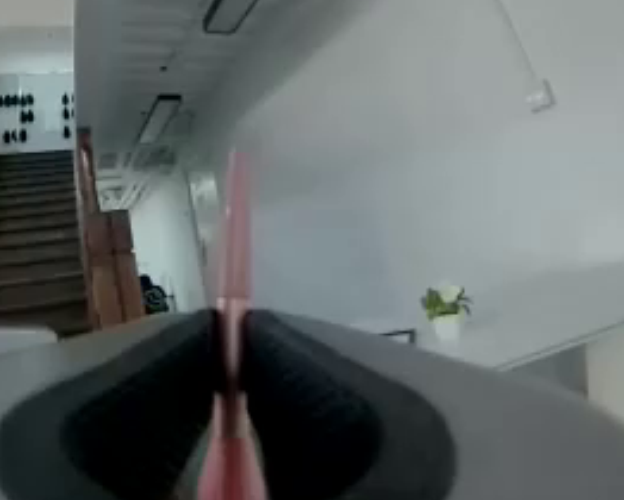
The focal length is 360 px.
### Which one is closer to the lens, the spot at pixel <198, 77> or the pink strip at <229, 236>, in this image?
the pink strip at <229, 236>

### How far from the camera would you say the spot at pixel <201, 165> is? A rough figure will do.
about 3.9 meters

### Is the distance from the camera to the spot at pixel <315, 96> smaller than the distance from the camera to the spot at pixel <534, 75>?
no

